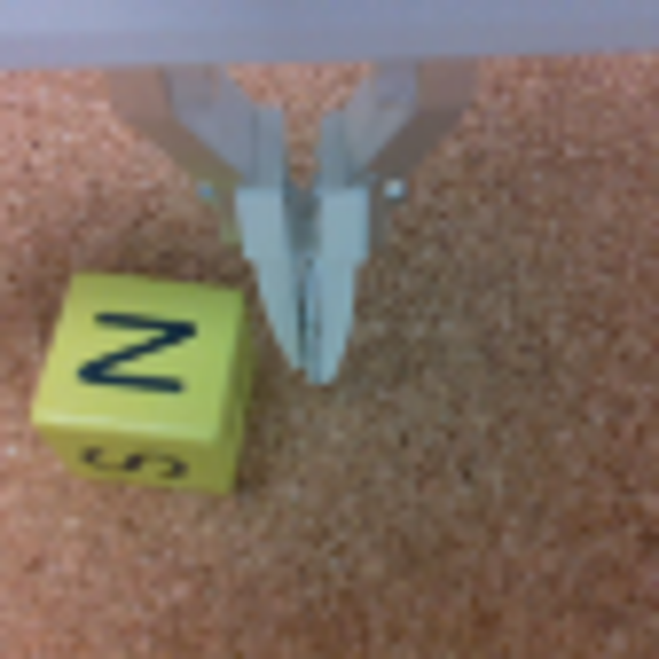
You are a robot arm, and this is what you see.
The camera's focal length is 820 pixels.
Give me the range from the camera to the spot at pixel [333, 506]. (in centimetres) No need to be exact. 18 centimetres
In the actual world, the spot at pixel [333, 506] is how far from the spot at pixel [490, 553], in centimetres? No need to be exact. 3 centimetres
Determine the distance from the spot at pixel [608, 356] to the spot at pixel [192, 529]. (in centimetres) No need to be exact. 10 centimetres
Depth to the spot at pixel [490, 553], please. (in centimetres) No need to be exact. 18 centimetres
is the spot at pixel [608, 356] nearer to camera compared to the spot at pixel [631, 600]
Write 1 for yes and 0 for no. 0
